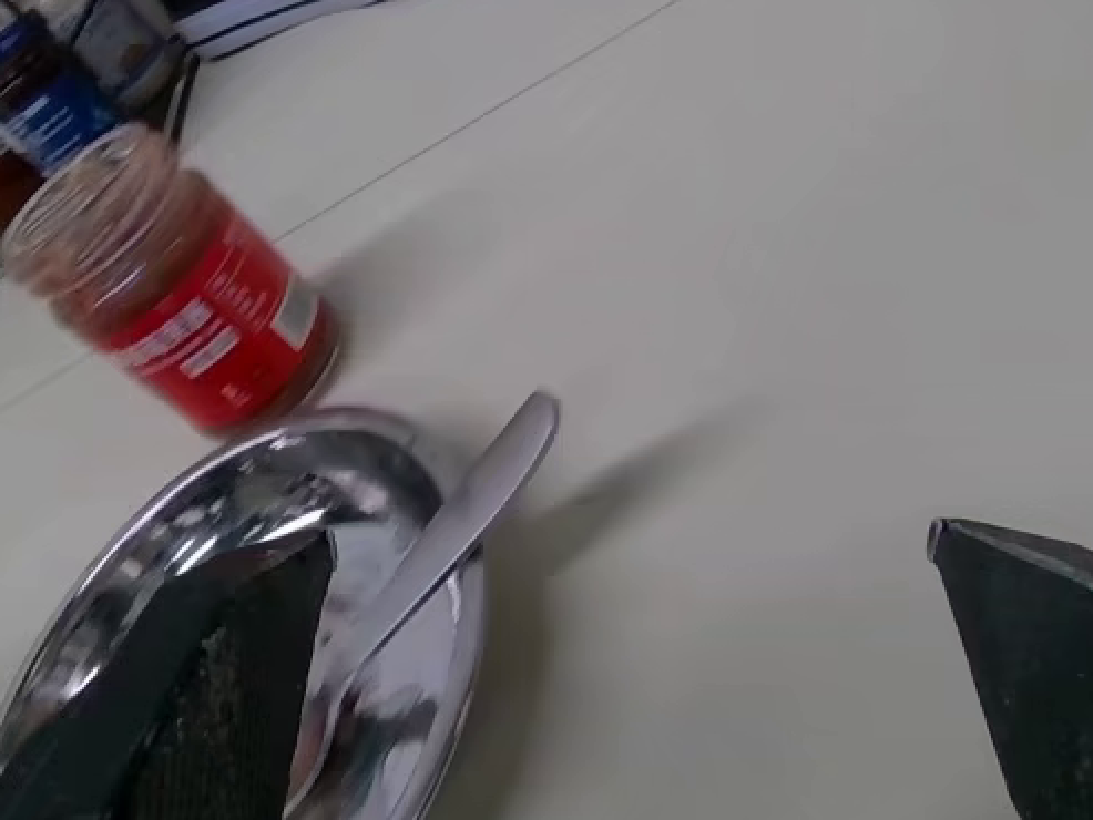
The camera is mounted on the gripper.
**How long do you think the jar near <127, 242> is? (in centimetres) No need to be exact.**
9 centimetres

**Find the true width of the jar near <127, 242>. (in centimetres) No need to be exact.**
5 centimetres

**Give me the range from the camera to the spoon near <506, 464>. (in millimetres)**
172 millimetres

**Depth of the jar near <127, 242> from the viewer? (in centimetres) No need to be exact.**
23 centimetres

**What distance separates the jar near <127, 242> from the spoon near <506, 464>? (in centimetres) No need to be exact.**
13 centimetres

